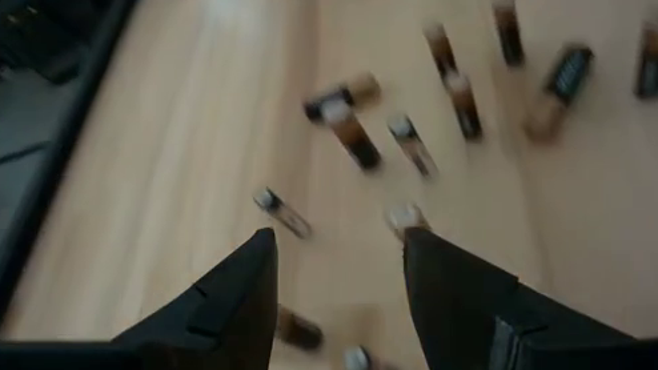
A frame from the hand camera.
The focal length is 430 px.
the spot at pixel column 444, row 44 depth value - 0.23 meters
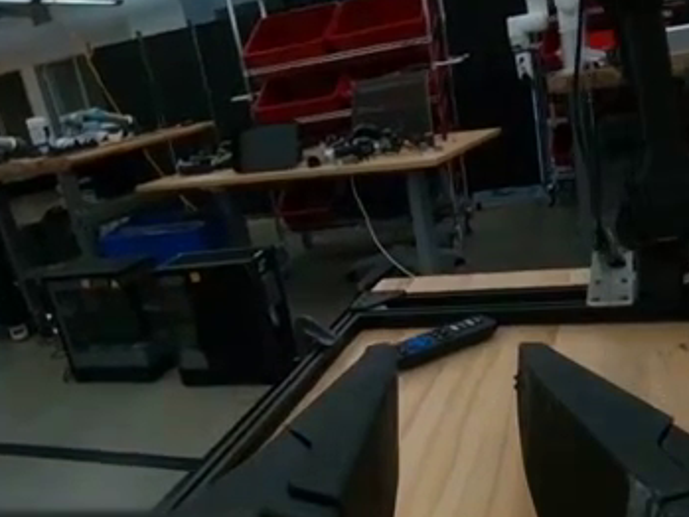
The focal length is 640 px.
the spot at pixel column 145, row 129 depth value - 3.96 meters
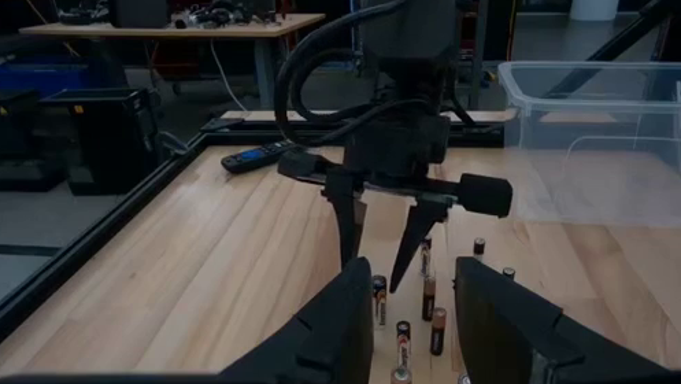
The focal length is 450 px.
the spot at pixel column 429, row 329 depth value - 0.37 meters
